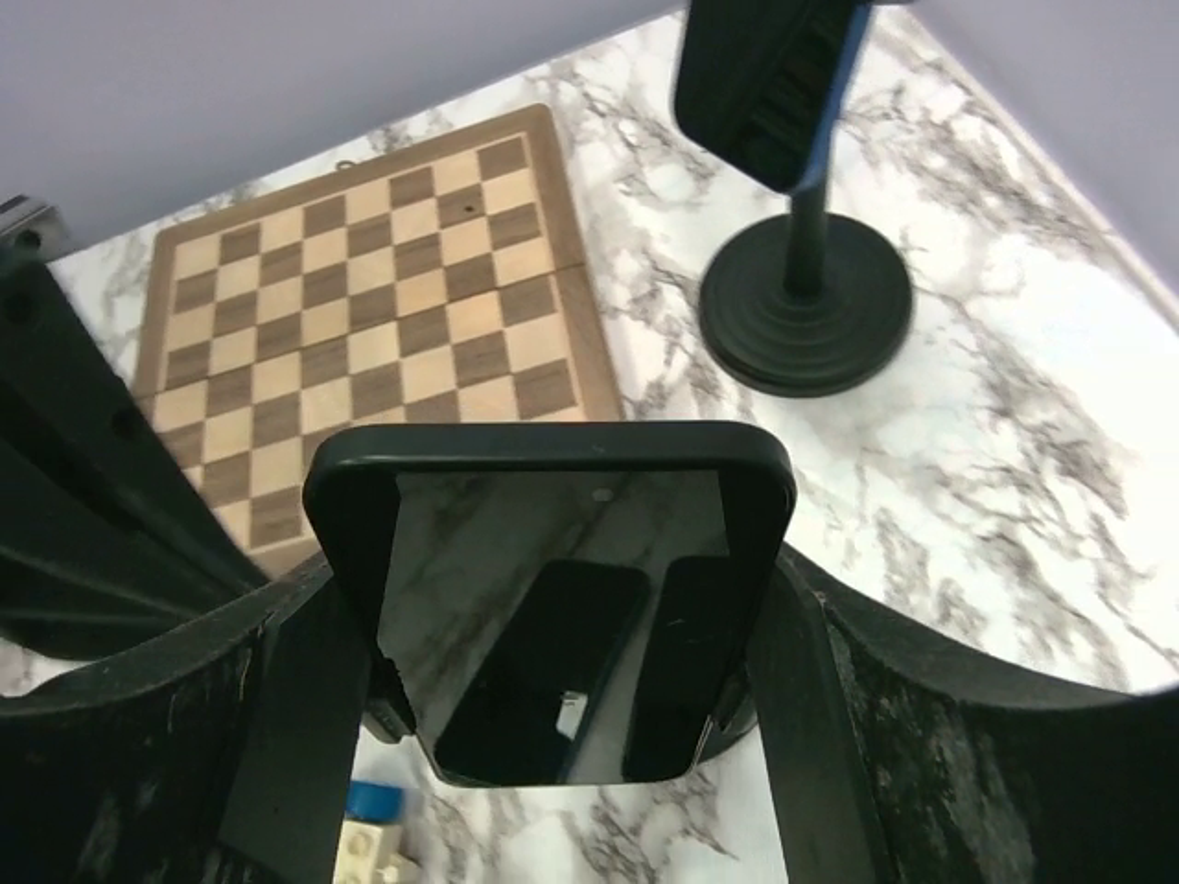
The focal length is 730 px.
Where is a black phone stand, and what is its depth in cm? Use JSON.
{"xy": [807, 293], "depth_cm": 37.2}
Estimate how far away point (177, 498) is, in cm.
17.2
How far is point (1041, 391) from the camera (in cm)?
34.7
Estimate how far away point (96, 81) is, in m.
0.49
